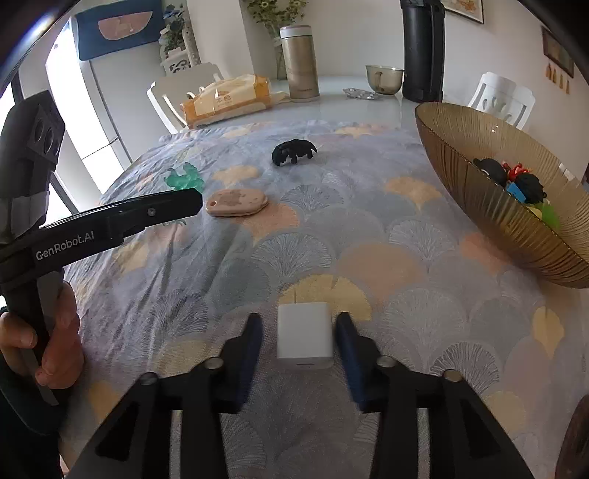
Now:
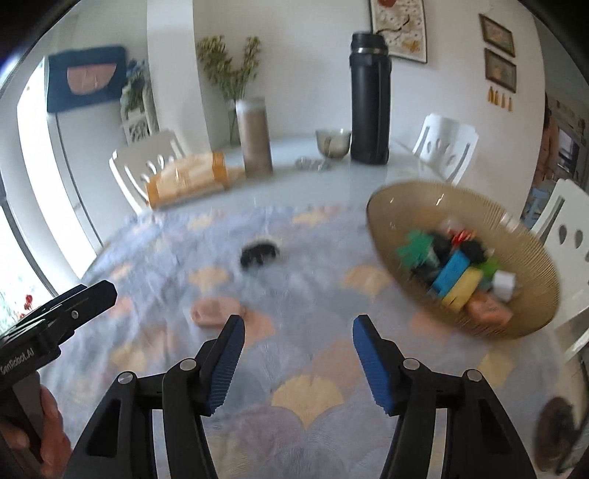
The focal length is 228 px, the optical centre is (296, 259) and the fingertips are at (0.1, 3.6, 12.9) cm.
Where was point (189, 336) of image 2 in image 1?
[200, 227]
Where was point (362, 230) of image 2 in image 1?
[411, 148]
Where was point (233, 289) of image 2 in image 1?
[260, 182]
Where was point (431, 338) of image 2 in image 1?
[483, 265]
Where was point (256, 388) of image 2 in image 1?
[261, 285]
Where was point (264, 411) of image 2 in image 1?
[266, 312]
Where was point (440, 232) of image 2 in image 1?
[495, 160]
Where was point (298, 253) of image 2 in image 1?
[337, 157]
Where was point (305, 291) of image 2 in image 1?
[341, 188]
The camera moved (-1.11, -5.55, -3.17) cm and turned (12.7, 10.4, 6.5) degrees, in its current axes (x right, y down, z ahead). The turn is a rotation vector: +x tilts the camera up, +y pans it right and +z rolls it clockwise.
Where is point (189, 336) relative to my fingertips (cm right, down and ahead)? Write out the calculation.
Match in image 1: (200, 227)
Lens distortion: too large to triangulate
Depth: about 20.5 cm
Right of the camera: about -10.9 cm
Down from the camera: about 7.9 cm
Offset = (right, down, depth) - fingertips = (-10.9, 7.9, 20.5) - (0.1, 3.6, 12.9) = (-11.0, 4.3, 7.6) cm
Between the fingers? no
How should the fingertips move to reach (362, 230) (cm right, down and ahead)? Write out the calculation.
Match in image 1: (411, 148)
Lens distortion: too large to triangulate
Depth: about 32.3 cm
Right of the camera: about 9.7 cm
Down from the camera: about -4.2 cm
Offset = (right, down, depth) - fingertips = (9.7, -4.2, 32.3) - (0.1, 3.6, 12.9) = (9.6, -7.8, 19.4) cm
Between the fingers? no
